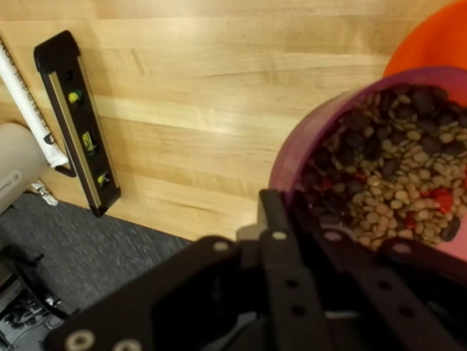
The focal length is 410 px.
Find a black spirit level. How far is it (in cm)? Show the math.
Location: (79, 123)
Opposite edges: (61, 131), (97, 118)
Span in the image = √((97 - 61)² + (131 - 118)²) = 38 px
True span ≈ 4.3 cm
Depth = focal length × true span / span in the image = 410 × 4.3 / 38 = 46.4 cm
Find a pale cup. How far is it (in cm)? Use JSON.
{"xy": [1, 164], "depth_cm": 50.5}
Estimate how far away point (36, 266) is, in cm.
456.2
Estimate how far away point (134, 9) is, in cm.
33.8
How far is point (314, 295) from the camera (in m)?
0.092
